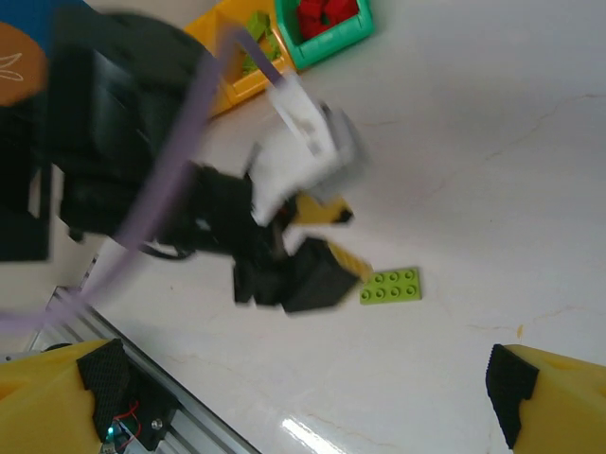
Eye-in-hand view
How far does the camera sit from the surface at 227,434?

The surface at 227,434 sits about 43.8cm away.

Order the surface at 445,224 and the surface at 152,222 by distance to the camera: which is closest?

The surface at 152,222, I think.

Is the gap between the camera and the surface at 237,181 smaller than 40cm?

Yes

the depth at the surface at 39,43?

Around 60.1cm.

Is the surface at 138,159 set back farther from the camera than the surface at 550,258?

No

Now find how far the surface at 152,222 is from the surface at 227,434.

roughly 33.6cm

